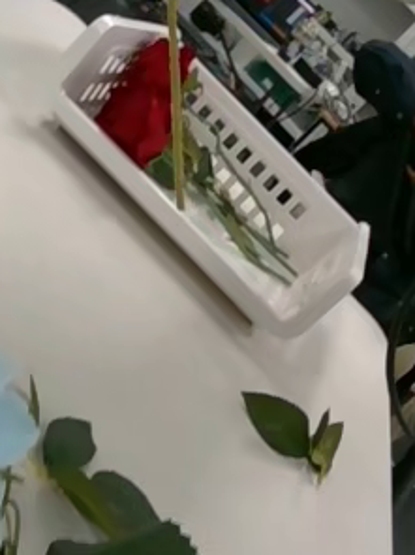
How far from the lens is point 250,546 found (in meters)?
0.502

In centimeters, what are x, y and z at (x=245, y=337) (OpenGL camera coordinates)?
(3.7, -5.9, -73.5)

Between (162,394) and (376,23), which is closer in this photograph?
(162,394)

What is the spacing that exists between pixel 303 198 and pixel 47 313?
19.85 inches

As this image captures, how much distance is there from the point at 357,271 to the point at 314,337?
6.36 inches

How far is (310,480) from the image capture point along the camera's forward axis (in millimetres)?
626

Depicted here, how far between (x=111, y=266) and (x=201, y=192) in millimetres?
293

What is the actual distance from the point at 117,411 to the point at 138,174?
295mm

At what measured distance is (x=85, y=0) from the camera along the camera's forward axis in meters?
3.974

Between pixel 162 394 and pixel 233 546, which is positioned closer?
pixel 233 546

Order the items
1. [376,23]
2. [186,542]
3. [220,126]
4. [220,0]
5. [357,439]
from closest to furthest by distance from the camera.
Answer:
[186,542], [357,439], [220,126], [220,0], [376,23]

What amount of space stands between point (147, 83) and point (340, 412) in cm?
40.9

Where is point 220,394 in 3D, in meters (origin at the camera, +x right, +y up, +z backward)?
(0.011, -0.097, -0.619)

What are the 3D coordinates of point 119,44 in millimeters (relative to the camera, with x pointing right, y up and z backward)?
(-94, 248, -775)

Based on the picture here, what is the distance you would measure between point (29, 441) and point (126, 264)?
15.82 inches

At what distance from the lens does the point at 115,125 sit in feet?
2.509

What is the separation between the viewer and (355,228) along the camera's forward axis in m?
0.918

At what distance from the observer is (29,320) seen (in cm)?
49.6

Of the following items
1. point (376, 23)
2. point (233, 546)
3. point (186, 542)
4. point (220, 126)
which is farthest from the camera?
point (376, 23)

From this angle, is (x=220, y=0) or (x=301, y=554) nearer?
(x=301, y=554)

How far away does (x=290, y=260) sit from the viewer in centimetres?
95.4

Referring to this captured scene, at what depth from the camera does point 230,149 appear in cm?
94.8

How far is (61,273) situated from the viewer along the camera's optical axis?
1.866 feet
